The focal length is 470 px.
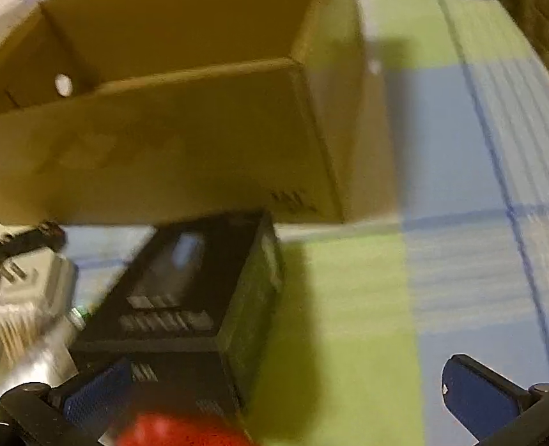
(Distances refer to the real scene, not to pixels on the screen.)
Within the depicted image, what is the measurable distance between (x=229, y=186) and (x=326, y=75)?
0.092 m

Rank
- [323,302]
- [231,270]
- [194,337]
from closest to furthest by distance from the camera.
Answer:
[194,337] → [231,270] → [323,302]

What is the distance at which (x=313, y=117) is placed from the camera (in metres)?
0.243

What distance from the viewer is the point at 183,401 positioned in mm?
194

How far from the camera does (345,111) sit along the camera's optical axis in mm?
317

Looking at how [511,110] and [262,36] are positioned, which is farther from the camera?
[262,36]

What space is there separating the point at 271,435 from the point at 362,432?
0.048 meters

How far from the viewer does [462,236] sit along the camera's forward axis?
0.928 feet

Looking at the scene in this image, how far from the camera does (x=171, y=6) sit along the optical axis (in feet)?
1.368

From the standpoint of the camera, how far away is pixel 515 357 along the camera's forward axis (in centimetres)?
22.6

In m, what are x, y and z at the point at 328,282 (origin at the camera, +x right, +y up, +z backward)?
(0.033, -0.036, -0.288)

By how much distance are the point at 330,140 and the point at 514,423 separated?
217mm

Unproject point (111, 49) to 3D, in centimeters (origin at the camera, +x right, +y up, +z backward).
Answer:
(-17.3, 18.5, -46.5)

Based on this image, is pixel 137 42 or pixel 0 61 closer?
pixel 0 61

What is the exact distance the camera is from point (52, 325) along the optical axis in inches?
10.97

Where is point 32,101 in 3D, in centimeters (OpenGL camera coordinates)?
(-24.7, 12.6, -43.4)

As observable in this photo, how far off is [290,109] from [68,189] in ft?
0.602

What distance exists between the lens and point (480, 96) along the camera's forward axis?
357 mm

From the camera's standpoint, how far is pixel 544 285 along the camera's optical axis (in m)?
0.246

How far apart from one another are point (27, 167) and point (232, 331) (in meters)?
0.219

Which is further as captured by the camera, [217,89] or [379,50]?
[379,50]

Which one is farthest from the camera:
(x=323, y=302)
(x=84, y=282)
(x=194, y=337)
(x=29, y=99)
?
(x=29, y=99)

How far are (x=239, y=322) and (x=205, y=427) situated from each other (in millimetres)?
56
